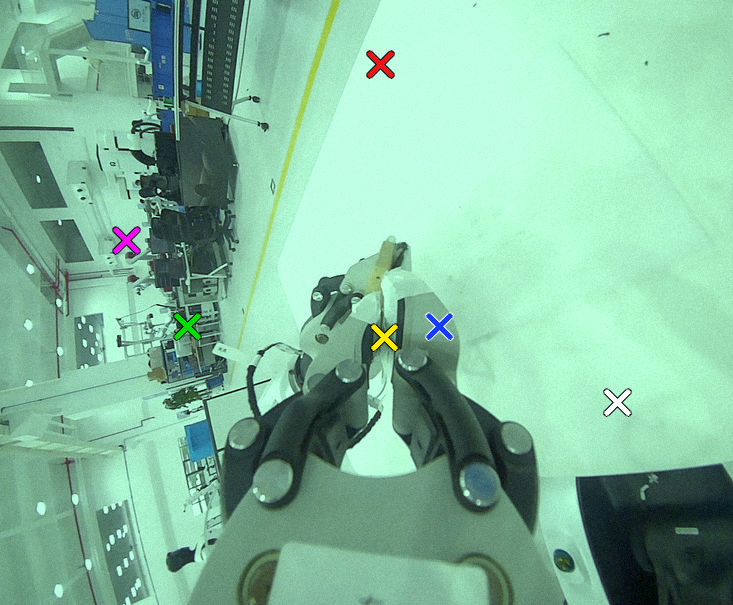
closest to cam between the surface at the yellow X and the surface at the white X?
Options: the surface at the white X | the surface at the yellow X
the surface at the yellow X
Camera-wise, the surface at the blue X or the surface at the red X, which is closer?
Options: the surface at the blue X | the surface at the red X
the surface at the blue X
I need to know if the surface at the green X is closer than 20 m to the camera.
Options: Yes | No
Yes
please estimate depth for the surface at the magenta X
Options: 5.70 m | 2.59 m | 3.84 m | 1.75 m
5.70 m
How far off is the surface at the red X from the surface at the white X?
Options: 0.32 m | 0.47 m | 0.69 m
0.47 m
